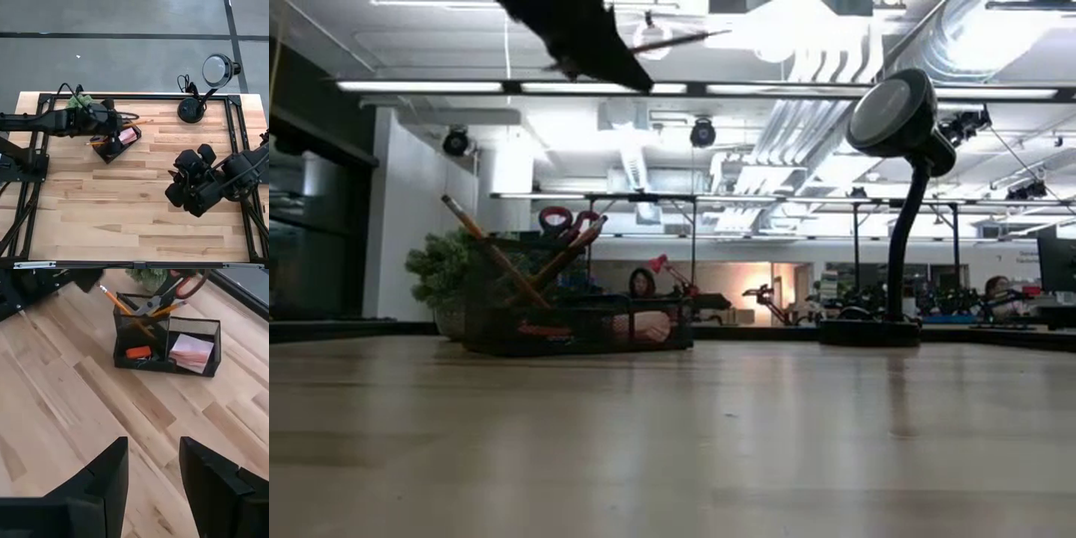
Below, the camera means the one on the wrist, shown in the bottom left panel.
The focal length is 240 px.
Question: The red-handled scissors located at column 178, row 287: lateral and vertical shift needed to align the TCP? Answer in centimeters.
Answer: Right: 6.6 cm, up: 9.8 cm

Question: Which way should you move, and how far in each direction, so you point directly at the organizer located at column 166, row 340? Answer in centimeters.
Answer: Right: 5.3 cm, up: 0.4 cm

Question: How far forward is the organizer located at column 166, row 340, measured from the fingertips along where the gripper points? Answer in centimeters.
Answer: 40.5 cm

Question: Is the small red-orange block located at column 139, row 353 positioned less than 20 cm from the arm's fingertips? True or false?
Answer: False

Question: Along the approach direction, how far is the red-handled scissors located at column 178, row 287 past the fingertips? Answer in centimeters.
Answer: 37.6 cm

